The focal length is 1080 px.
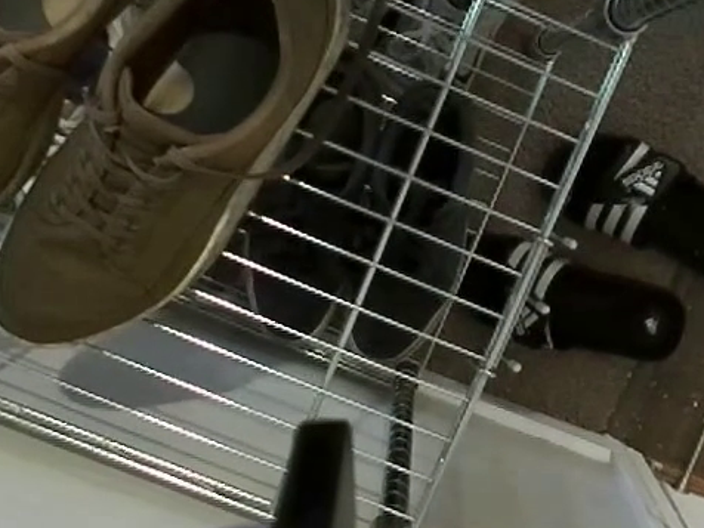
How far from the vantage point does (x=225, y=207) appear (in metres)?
0.65

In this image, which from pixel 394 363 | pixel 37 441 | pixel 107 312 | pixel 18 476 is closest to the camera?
pixel 107 312

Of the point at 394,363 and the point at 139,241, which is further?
the point at 394,363

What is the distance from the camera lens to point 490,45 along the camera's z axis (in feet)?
3.85

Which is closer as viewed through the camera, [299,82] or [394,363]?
[299,82]

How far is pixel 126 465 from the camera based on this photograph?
2.532 ft

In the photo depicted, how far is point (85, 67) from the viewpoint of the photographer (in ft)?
2.07

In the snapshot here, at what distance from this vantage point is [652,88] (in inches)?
49.50

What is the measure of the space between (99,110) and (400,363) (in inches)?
24.47

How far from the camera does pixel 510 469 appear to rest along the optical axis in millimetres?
1107

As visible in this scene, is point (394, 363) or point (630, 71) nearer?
point (394, 363)

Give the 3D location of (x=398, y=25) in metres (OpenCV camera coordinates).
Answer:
(0.051, -0.247, 1.160)

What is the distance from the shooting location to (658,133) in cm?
126.4

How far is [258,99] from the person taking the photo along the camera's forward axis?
632 mm

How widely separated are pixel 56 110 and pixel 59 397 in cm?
30.8

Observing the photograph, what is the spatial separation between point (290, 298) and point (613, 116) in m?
0.46

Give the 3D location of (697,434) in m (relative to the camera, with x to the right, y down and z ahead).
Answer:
(0.435, 0.213, 1.322)

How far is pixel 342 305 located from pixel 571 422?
0.41 m

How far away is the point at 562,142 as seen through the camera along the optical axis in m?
1.27

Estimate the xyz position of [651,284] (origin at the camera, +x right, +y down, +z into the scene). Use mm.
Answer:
(360, 25, 1281)

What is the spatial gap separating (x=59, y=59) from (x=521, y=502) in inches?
24.17

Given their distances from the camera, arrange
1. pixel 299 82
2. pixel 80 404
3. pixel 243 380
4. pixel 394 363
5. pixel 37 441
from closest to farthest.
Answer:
pixel 299 82 < pixel 37 441 < pixel 80 404 < pixel 243 380 < pixel 394 363

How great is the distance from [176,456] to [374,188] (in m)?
0.34
